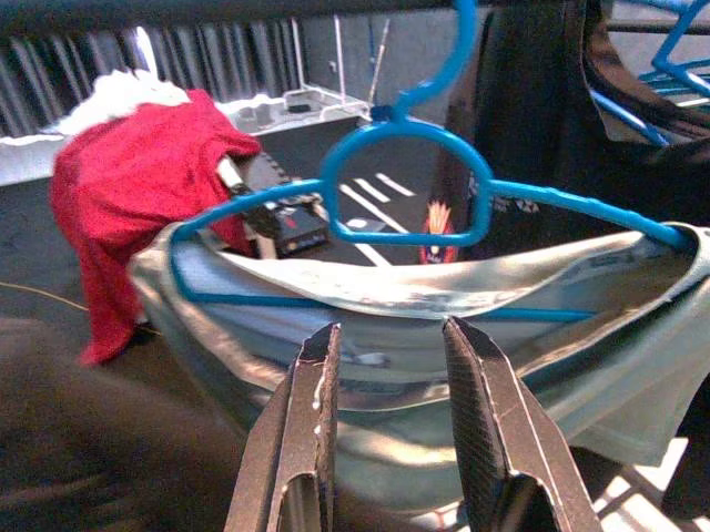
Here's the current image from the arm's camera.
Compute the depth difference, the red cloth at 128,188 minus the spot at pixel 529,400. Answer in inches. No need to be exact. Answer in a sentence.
Relative to the camera, the red cloth at 128,188 is deeper than the spot at pixel 529,400 by 36 in.

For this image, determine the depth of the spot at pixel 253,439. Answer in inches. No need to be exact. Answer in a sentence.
The estimated depth of the spot at pixel 253,439 from the camera is 3 in.

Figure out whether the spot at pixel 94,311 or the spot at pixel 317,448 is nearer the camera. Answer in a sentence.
In the comparison between the spot at pixel 317,448 and the spot at pixel 94,311, the closer to the camera is the spot at pixel 317,448.

